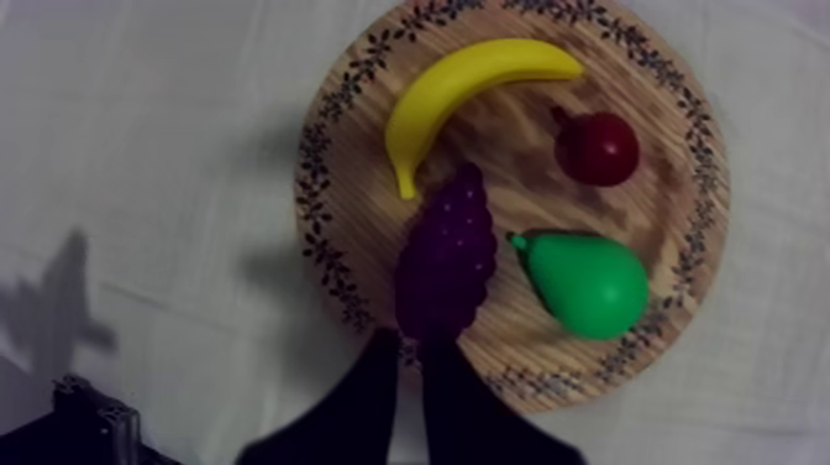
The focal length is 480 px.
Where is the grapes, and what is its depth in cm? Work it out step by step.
Location: (448, 252)
Edge pixels: (407, 239), (489, 277)
Size in the image = sqrt((489 - 407)**2 + (277 - 239)**2) = 90 px
Actual size ~ 5.2 cm
Distance from the camera = focal length * actual size / size in the image = 480 * 5.2 / 90 = 27.7 cm
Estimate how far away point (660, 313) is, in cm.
29.7
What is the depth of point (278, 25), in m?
0.32
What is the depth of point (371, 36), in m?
0.30
